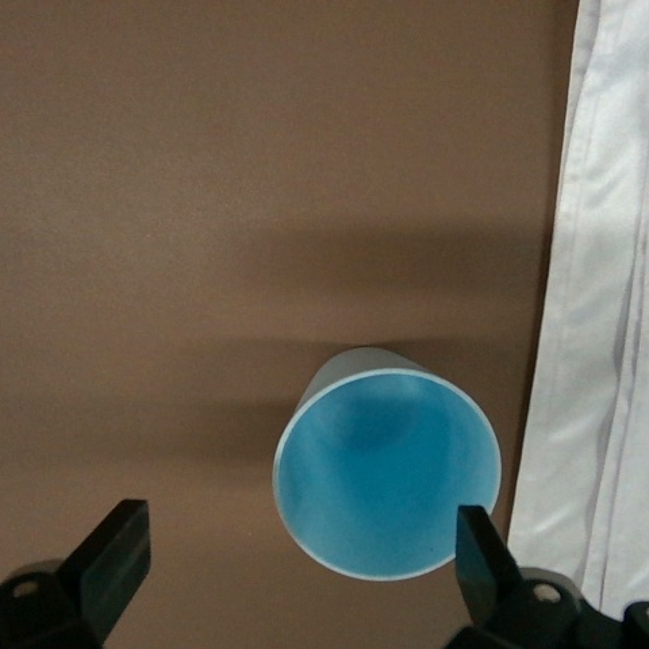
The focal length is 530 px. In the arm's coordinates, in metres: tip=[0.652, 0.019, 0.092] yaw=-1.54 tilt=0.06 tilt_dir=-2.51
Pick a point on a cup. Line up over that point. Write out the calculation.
Cup: pixel (387, 479)
Spot straight below the gripper: (307, 459)
Gap right in the image ≈ 0.035 m
Gap up in the image ≈ -0.017 m
Image right, in the arm's axes = (cos(yaw), sin(yaw)) = (cos(-1.54), sin(-1.54)) = (0.031, -1.000)
Image up, in the arm's axes = (-sin(yaw), cos(yaw)) = (1.000, 0.031)
Move = gap right × image right + gap up × image up = 0.035 × (0.031, -1.000) + (-0.017) × (1.000, 0.031) = (-0.016, -0.036) m
Target = tip + move = (0.652, 0.019) + (-0.016, -0.036) = (0.636, -0.017) m
Distance to move = √((-0.016)² + (-0.036)²) = 0.039 m
Lined up already (within 0.02 m)? 0.039 ≥ 0.02, so no
